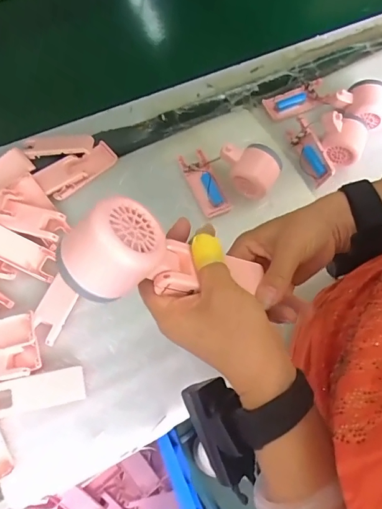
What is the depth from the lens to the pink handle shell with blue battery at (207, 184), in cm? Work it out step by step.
Opposite edges: (197, 149), (226, 212)
Real span across the line of sight ≈ 9.7 cm
Apparent span = √((226 - 197)² + (212 - 149)²) = 69 px
Focal length ≈ 410 px
Depth = focal length · real span / apparent span = 410 · 9.7 / 69 = 57.6 cm
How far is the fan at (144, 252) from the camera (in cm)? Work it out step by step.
Opposite edges: (62, 277), (261, 266)
Real span across the line of sight ≈ 14.6 cm
Apparent span = √((261 - 62)² + (277 - 266)²) = 199 px
Depth = focal length · real span / apparent span = 410 · 14.6 / 199 = 30.1 cm
